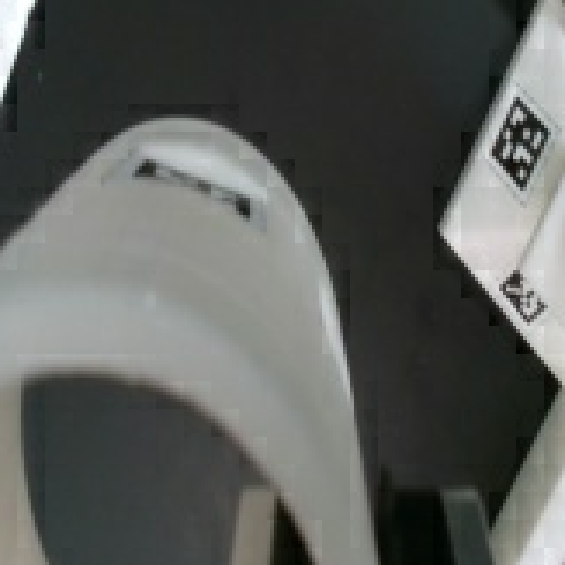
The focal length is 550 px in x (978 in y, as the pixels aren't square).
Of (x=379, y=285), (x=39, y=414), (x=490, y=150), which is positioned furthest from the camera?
(x=39, y=414)

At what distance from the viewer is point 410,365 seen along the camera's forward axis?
29.8cm

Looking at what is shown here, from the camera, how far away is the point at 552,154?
250mm

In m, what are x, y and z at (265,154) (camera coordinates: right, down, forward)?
(-0.009, -0.038, 0.286)

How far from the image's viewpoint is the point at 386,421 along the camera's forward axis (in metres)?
0.304

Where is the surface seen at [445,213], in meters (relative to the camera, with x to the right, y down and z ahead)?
(0.086, -0.021, 0.283)

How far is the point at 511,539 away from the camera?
0.951ft

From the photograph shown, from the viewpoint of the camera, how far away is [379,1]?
0.886ft

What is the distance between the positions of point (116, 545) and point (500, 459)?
221 mm

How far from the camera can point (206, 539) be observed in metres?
0.323

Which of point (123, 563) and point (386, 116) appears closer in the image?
point (386, 116)

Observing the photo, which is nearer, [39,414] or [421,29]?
[421,29]

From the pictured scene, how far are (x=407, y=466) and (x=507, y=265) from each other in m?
0.086

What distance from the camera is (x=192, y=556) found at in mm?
326

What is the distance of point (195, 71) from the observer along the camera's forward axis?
0.928ft

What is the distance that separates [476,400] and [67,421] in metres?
0.227

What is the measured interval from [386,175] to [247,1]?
87 millimetres

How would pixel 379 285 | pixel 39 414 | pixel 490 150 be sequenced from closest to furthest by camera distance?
pixel 490 150
pixel 379 285
pixel 39 414

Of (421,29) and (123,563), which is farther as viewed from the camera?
(123,563)

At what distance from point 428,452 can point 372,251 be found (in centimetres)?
7.3

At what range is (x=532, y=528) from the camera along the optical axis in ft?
0.908

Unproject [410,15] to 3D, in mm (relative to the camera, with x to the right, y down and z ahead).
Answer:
(65, -76, 270)

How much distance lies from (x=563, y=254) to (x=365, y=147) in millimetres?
102
